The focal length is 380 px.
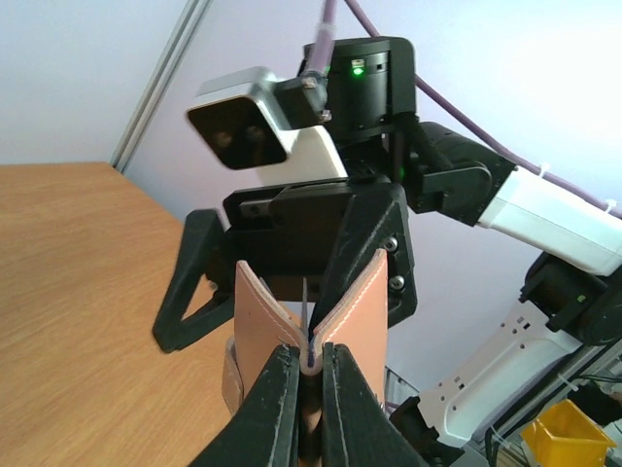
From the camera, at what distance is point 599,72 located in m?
0.621

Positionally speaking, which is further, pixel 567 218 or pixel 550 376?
pixel 550 376

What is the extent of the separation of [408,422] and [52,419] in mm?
402

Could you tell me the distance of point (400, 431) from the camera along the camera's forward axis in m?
0.487

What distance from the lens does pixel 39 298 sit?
468mm

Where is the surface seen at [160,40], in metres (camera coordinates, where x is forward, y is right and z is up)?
(0.753, -0.294, 0.380)

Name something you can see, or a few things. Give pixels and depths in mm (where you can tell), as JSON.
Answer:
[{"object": "green light", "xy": [358, 70], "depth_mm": 228}, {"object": "card", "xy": [306, 303]}]

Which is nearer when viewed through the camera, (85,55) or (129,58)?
(85,55)

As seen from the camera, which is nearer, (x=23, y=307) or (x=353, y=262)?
(x=353, y=262)

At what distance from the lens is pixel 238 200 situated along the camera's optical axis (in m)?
0.226

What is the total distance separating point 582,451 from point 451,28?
830 millimetres

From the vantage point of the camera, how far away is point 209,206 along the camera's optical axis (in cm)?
84.8

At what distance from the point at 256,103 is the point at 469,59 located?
631mm

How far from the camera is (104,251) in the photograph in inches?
23.88

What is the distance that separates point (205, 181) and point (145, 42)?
0.291 m

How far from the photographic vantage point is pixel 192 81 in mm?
801

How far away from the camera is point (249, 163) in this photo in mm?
190

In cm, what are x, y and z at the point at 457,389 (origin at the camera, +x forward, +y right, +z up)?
(45.6, 18.0, -19.2)
